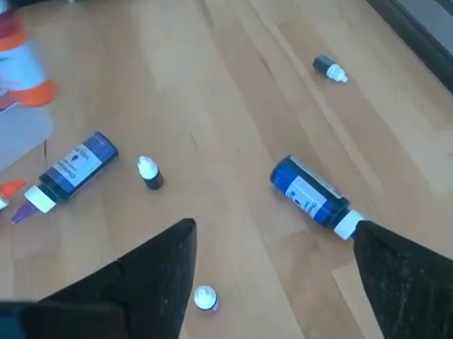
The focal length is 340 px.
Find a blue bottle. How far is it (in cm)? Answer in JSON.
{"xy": [302, 185], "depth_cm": 32.4}
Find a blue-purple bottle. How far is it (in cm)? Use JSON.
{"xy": [66, 177], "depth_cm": 33.8}
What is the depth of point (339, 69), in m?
0.416
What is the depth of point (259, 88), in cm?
42.7
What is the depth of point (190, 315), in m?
0.301
